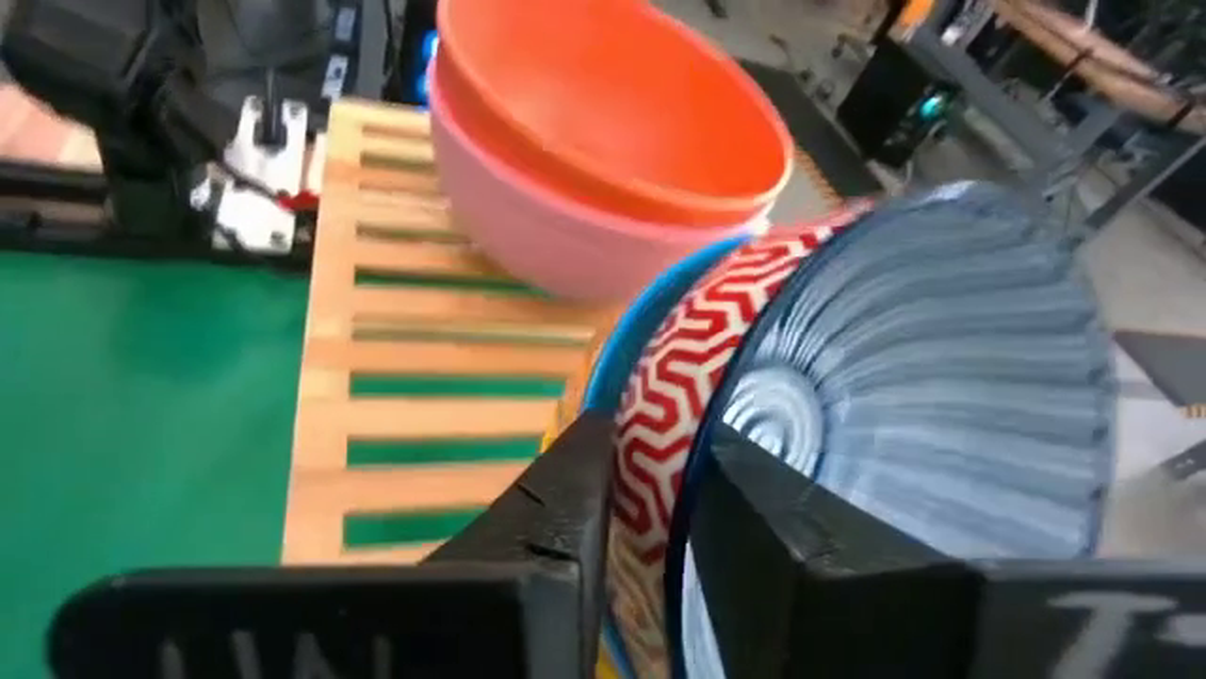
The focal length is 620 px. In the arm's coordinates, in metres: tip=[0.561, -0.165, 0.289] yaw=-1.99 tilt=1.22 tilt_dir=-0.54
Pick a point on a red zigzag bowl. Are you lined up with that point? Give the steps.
Red zigzag bowl: pixel (707, 359)
Where the gripper would land if lowered vertically: (657, 444)
Error right in the image ~ -0.001 m
Error up in the image ~ -0.002 m
Image right, in the arm's axes = (cos(yaw), sin(yaw)) = (cos(-1.99), sin(-1.99)) = (-0.407, -0.913)
Image up, in the arm's axes = (-sin(yaw), cos(yaw)) = (0.913, -0.407)
Move = error right * image right + error up * image up = -0.001 * (-0.407, -0.913) + (-0.002) * (0.913, -0.407) = (-0.001, 0.002) m
Goal = tip + move = (0.561, -0.165) + (-0.001, 0.002) = (0.560, -0.163) m
Distance to move = sqrt((-0.001)**2 + 0.002**2) = 0.002 m
Lined up (within 0.02 m)? 0.002 < 0.02, so yes
